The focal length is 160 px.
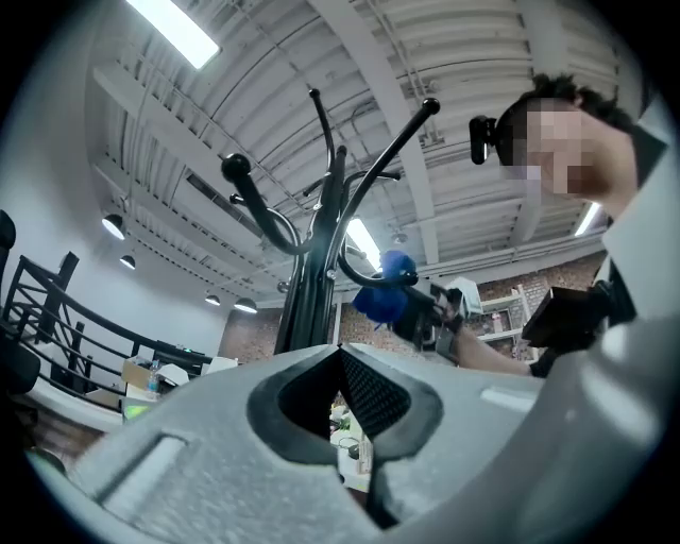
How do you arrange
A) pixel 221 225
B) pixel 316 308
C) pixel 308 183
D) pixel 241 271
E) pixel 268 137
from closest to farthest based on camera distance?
1. pixel 316 308
2. pixel 268 137
3. pixel 308 183
4. pixel 221 225
5. pixel 241 271

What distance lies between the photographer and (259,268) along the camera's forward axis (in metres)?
3.87

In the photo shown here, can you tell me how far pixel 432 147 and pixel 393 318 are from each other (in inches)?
73.91

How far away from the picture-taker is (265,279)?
4.03m

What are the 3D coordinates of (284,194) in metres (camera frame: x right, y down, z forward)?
(-0.752, -0.970, 1.980)

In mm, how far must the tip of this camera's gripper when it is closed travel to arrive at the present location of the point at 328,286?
70

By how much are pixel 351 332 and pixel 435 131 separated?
3410 millimetres

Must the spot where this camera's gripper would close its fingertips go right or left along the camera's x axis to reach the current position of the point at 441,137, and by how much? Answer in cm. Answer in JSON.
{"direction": "right", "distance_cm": 98.8}

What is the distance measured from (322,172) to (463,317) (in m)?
1.93

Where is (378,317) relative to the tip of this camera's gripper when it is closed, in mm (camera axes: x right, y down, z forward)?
(50, 22, 122)

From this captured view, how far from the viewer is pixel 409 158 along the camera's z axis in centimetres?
113.6

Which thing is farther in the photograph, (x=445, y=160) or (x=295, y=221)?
(x=295, y=221)

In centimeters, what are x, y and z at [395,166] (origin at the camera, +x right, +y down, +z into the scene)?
(60.7, -110.6, 153.4)

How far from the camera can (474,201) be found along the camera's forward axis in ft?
5.55

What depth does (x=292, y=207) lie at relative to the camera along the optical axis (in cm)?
216.8

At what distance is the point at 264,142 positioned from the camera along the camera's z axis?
137.7 centimetres

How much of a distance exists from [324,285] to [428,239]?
2.20 meters

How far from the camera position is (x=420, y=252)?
9.026ft

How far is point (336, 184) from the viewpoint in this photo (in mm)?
257

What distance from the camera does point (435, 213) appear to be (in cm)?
199.0

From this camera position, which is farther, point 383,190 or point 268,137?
point 383,190

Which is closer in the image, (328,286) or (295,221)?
(328,286)

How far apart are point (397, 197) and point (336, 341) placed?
287.1 cm

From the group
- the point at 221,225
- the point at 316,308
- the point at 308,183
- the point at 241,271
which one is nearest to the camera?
the point at 316,308

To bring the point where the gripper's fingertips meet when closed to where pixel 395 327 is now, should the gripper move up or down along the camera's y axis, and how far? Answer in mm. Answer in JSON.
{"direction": "down", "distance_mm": 48}

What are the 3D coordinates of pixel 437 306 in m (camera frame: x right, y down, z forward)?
(0.150, 0.061, 0.223)

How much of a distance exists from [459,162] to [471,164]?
15.6 cm
